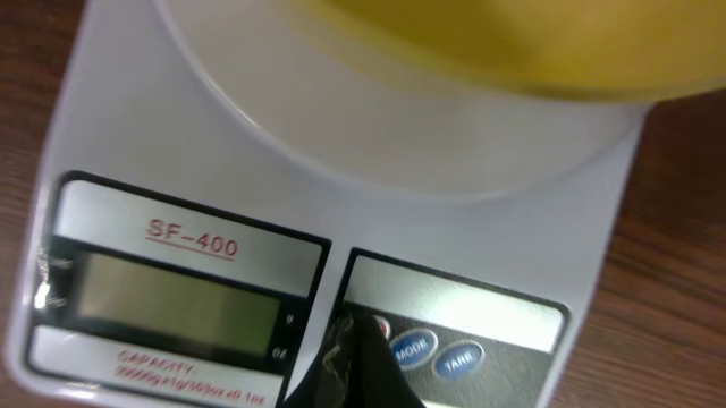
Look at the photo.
Prompt: For the log: distance between point <407, 235> and the bowl at <511, 40>?
Response: Point <407, 235> and the bowl at <511, 40> are 5.3 cm apart.

Prompt: From this vantage point, how far off is the bowl at <511, 40>?
Response: The distance from the camera to the bowl at <511, 40> is 8.2 cm.

Prompt: Work out whether point <535, 351> or point <687, 300> is the more distant one.
Response: Comparing how far point <535, 351> and point <687, 300> are from the camera, the farther is point <687, 300>.

